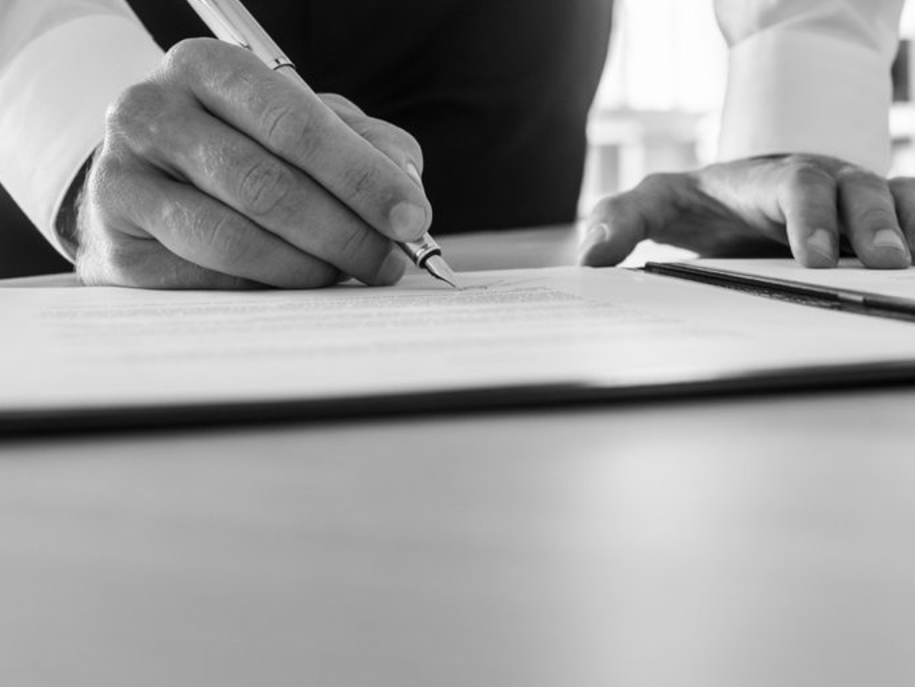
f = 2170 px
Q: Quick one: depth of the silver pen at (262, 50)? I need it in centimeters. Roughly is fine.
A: The camera is 71 centimeters from the silver pen at (262, 50).
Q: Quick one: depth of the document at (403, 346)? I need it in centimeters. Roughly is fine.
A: The camera is 48 centimeters from the document at (403, 346).
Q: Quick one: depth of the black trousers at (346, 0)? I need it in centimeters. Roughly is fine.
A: The camera is 106 centimeters from the black trousers at (346, 0).
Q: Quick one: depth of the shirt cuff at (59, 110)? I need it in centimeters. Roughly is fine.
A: The camera is 77 centimeters from the shirt cuff at (59, 110).
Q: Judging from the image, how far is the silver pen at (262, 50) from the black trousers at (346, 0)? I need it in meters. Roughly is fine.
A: Close to 0.36 meters.
